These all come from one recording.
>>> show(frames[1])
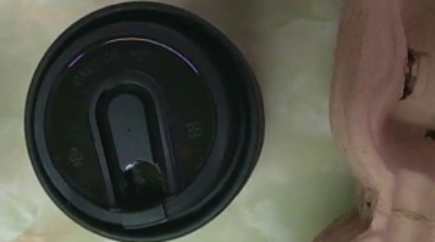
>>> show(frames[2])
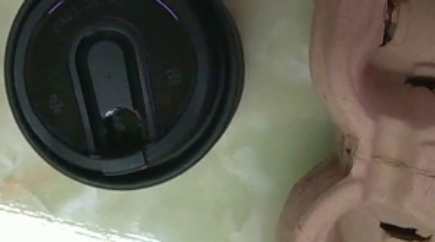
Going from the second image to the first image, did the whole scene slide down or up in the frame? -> down
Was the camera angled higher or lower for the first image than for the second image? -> higher
